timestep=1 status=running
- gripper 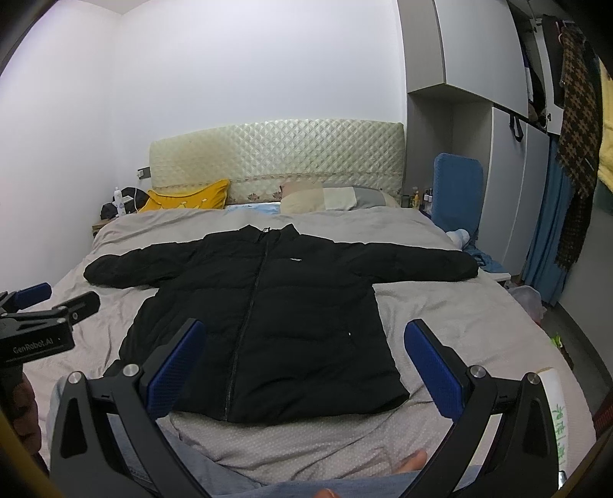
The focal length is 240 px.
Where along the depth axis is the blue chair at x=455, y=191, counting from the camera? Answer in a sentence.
The range from the camera to the blue chair at x=455, y=191 is 1.007 m.
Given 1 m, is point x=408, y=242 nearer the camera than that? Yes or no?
Yes.
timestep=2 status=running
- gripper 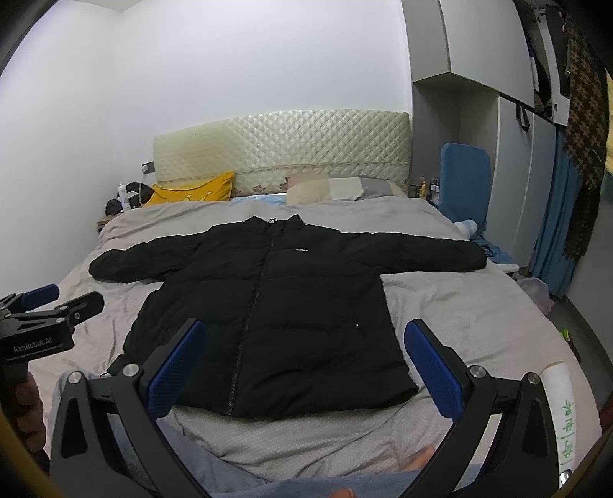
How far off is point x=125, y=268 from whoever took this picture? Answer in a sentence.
From the lens, point x=125, y=268 is about 0.601 m away.
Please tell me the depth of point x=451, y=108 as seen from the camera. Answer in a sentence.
From the lens, point x=451, y=108 is about 1.121 m away.
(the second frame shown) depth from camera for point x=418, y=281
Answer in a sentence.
The range from the camera to point x=418, y=281 is 0.543 m.
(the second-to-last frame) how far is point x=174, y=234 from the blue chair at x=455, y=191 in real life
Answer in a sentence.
In the real scene, the blue chair at x=455, y=191 and point x=174, y=234 are separated by 1.402 m, point to point.
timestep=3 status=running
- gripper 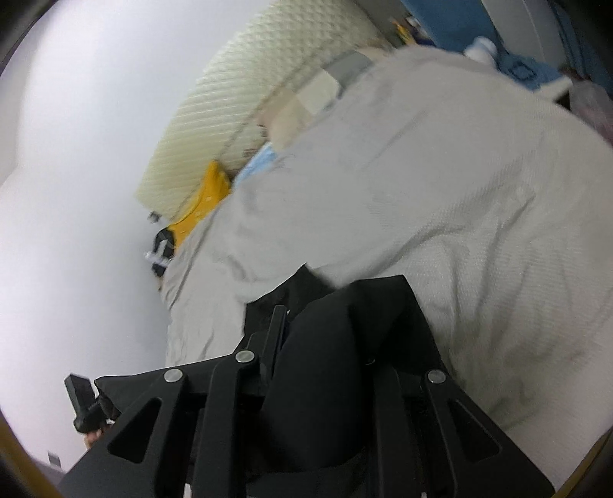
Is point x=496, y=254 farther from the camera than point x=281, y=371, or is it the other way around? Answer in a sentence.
Of point x=496, y=254 and point x=281, y=371, the one farther from the camera is point x=496, y=254.
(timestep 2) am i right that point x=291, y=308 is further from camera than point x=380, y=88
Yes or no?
No.
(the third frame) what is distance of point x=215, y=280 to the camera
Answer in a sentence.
The depth of point x=215, y=280 is 0.820 m.
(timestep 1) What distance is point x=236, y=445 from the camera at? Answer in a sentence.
Along the camera's viewing axis, point x=236, y=445 is 0.229 m out.
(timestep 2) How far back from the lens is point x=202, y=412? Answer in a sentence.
In camera coordinates, point x=202, y=412 has a depth of 0.265 m.
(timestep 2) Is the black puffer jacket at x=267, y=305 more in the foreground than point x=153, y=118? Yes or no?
Yes.
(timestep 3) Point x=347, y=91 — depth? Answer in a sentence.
Measured from the camera, point x=347, y=91 is 0.659 m away.
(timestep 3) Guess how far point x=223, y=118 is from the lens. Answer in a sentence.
The estimated depth of point x=223, y=118 from the camera is 1.003 m.
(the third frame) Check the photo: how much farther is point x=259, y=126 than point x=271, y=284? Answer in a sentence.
From the camera, point x=259, y=126 is more distant than point x=271, y=284 by 0.498 m.
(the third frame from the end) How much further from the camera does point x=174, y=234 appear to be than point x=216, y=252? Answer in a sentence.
Seen from the camera, point x=174, y=234 lies further off than point x=216, y=252 by about 0.246 m.
